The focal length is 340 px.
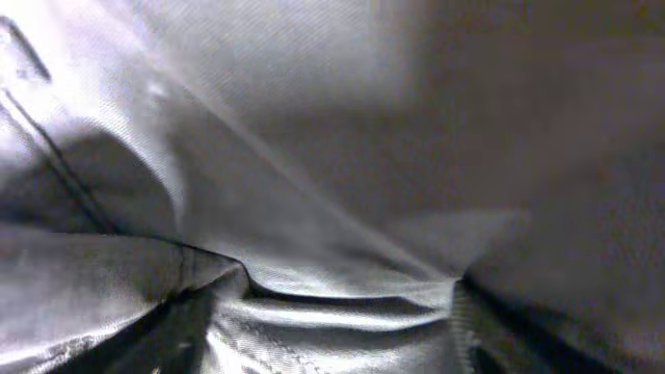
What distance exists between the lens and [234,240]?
0.102 meters

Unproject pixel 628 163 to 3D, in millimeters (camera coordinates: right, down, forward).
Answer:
(75, -6, 84)

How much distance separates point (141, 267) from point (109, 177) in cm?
2.8

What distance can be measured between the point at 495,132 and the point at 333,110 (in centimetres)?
4.2

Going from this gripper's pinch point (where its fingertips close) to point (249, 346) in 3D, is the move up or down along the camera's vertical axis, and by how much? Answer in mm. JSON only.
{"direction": "down", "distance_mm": 19}

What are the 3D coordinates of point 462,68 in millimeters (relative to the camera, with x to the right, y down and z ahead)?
(33, -29, 82)

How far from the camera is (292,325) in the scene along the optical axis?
0.108 meters

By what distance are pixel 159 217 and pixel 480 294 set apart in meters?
0.092

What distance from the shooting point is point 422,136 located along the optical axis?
8.8 centimetres

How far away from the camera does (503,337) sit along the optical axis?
2.71 inches

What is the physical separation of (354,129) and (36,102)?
3.43 inches

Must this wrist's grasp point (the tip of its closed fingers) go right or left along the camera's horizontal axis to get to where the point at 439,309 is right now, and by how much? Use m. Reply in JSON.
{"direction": "right", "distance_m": 0.034}

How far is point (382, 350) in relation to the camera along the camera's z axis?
0.108 metres

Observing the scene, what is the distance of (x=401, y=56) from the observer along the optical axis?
8.2 centimetres

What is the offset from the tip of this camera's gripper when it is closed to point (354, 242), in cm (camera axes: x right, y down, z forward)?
(0.8, -1.8, 0.5)

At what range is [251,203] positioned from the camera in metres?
0.098

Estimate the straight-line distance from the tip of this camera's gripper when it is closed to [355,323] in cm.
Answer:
1.7

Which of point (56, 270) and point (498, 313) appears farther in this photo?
point (56, 270)

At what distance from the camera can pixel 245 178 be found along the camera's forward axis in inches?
3.76

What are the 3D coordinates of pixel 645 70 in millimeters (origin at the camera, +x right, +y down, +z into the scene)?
(73, -27, 77)

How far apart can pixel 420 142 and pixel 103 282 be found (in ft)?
0.313

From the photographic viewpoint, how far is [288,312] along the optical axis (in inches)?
4.19

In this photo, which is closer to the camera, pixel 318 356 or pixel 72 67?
pixel 72 67

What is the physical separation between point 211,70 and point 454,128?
6.4 centimetres

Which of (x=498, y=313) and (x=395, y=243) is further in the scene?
(x=395, y=243)
